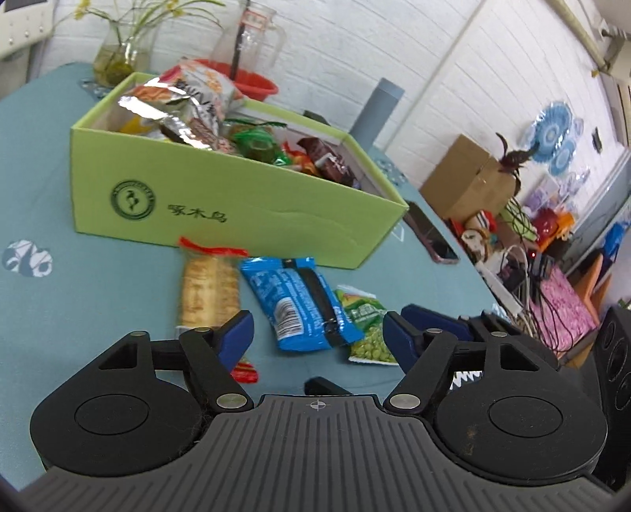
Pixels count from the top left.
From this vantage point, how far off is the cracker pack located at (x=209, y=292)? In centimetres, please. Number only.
18.3
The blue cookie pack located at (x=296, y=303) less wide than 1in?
Nope.
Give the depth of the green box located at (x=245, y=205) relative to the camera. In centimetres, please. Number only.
21.2
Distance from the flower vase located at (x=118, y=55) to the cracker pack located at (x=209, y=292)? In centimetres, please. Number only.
48.4
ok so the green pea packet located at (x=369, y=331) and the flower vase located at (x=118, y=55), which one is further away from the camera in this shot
flower vase
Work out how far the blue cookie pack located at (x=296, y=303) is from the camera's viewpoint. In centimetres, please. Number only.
20.9
